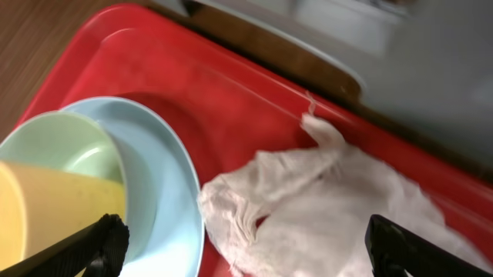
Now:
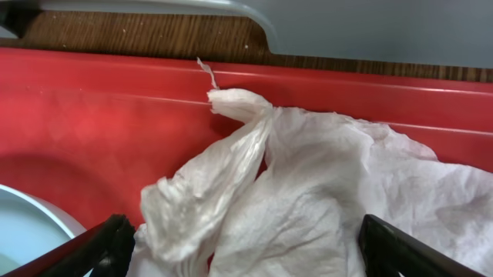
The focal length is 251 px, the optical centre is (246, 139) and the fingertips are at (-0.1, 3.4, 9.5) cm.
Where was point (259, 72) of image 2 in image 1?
[345, 117]
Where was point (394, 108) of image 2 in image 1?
[431, 179]
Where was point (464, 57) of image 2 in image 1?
out of view
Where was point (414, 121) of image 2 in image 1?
[441, 193]
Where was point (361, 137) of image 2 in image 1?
[396, 187]
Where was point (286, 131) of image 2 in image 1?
[347, 162]
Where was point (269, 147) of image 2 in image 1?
[331, 167]
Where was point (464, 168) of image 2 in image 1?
[458, 240]
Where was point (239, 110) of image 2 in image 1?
[321, 135]
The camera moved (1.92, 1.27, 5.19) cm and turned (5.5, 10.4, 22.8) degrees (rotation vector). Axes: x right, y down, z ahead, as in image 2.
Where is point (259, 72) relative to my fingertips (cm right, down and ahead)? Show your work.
In image 1: (345, 117)
Lens distortion: small
Without the rotation = (345, 117) rotated by (-5.5, -10.4, -22.8) degrees = (285, 115)
Shift in y = 115 − 72 = 43 px
Pixels from centre = 115 − 139 = -24 px
Depth = (focal length × move down − pixels from centre × move ahead) / shift = (251 × 1.27 − (-24) × 5.19) / 43 = (318.77 − (-124.56)) / 43 = 443.33 / 43 = 10.3 cm
Right of the camera = (x − centre x) × depth / focal length = (259 − 246) × 10.3 / 251 = 0.5 cm
Down from the camera = (y − centre y) × depth / focal length = (72 − 139) × 10.3 / 251 = -2.7 cm
From the fingertips = (right, down, depth) − fingertips = (0.5, -2.7, 10.3) − (-0.1, 3.4, 9.5) = (0.6, -6.1, 0.8) cm
Is that point where the fingertips would close? no
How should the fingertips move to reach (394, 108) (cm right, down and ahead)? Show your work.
In image 1: (431, 179)
Lens distortion: small
Without the rotation = (431, 179) rotated by (-5.5, -10.4, -22.8) degrees = (375, 138)
Shift in y = 138 − 108 = 30 px
Pixels from centre = 138 − 139 = -1 px
Depth = (focal length × move down − pixels from centre × move ahead) / shift = (251 × 1.27 − (-1) × 5.19) / 30 = (318.77 − (-5.19)) / 30 = 323.96 / 30 = 10.8 cm
Right of the camera = (x − centre x) × depth / focal length = (394 − 246) × 10.8 / 251 = 6.4 cm
Down from the camera = (y − centre y) × depth / focal length = (108 − 139) × 10.8 / 251 = -1.3 cm
From the fingertips = (right, down, depth) − fingertips = (6.4, -1.3, 10.8) − (-0.1, 3.4, 9.5) = (6.5, -4.7, 1.3) cm
Is that point where the fingertips would close? no
